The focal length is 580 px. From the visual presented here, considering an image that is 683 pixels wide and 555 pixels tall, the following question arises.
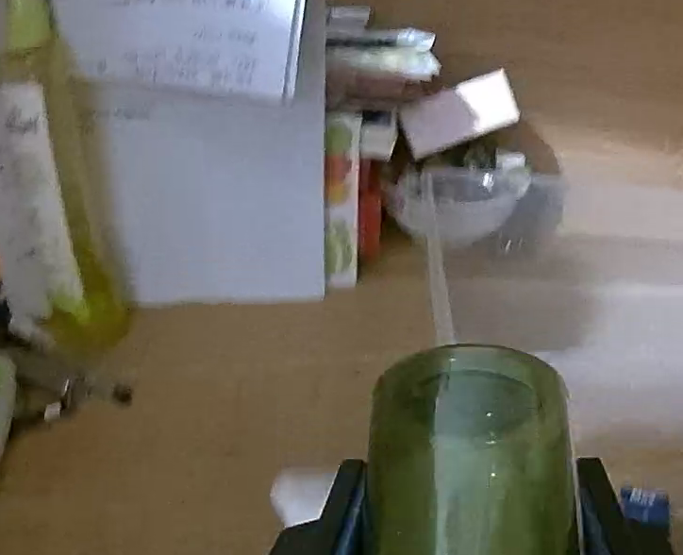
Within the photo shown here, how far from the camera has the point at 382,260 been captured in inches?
15.29

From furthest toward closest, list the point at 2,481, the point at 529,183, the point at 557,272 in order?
the point at 557,272 → the point at 529,183 → the point at 2,481

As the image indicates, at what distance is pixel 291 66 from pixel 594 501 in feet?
0.651

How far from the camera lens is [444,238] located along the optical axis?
14.04 inches

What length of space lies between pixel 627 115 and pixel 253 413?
0.362 m

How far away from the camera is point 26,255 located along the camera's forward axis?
0.306m

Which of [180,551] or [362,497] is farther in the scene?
[180,551]

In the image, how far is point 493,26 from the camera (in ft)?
1.247

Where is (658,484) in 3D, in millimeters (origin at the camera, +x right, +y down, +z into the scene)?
(150, 100, 236)

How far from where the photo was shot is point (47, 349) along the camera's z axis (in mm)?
315

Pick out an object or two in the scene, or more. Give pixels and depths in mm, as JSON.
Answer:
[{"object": "green translucent bottle", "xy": [475, 502], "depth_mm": 83}]

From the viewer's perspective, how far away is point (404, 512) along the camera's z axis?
8.7 centimetres

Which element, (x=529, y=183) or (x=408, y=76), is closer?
(x=408, y=76)

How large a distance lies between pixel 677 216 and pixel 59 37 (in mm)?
378

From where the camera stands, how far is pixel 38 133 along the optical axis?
9.67 inches

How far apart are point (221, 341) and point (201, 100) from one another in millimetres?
133

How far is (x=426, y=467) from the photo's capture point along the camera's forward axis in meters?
0.090

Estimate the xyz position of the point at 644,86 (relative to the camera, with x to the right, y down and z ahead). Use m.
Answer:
(0.233, -0.159, 0.399)
